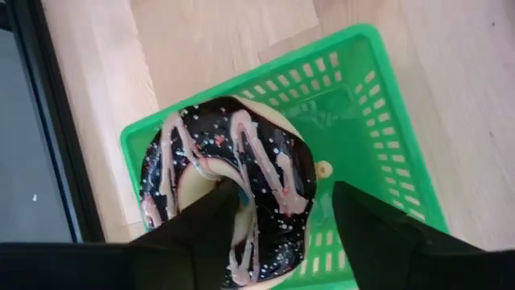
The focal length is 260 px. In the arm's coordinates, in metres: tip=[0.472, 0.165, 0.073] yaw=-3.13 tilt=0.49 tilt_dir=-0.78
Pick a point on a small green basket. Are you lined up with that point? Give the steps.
Small green basket: pixel (378, 121)
Going straight down, the gripper lands at: (283, 193)
Offset right in the picture: about 0.039 m
Offset up in the picture: about 0.033 m
Picture right, in the arm's axes = (cos(yaw), sin(yaw)) = (cos(-3.13), sin(-3.13)) = (-1.000, -0.012)
Picture up, in the arm's axes = (-sin(yaw), cos(yaw)) = (0.012, -1.000)
Move = offset right * picture right + offset up * picture up = 0.039 * (-1.000, -0.012) + 0.033 * (0.012, -1.000) = (-0.039, -0.033) m
New position = tip + move = (0.472, 0.165) + (-0.039, -0.033) = (0.433, 0.132) m
Length of the move = sqrt((-0.039)^2 + (-0.033)^2) = 0.051 m
Lined up (within 0.02 m)? 0.051 >= 0.02, so no
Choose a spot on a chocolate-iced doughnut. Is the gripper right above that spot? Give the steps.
Chocolate-iced doughnut: pixel (241, 153)
Going straight down, the gripper lands at: (283, 193)
Offset right in the picture: about -0.010 m
Offset up in the picture: about 0.017 m
Picture right, in the arm's axes = (cos(yaw), sin(yaw)) = (cos(-3.13), sin(-3.13)) = (-1.000, -0.012)
Picture up, in the arm's axes = (-sin(yaw), cos(yaw)) = (0.012, -1.000)
Move = offset right * picture right + offset up * picture up = -0.010 * (-1.000, -0.012) + 0.017 * (0.012, -1.000) = (0.010, -0.017) m
New position = tip + move = (0.472, 0.165) + (0.010, -0.017) = (0.482, 0.148) m
Length of the move = sqrt(0.010^2 + (-0.017)^2) = 0.01972 m
Lined up (within 0.02 m)? 0.01972 < 0.02, so yes
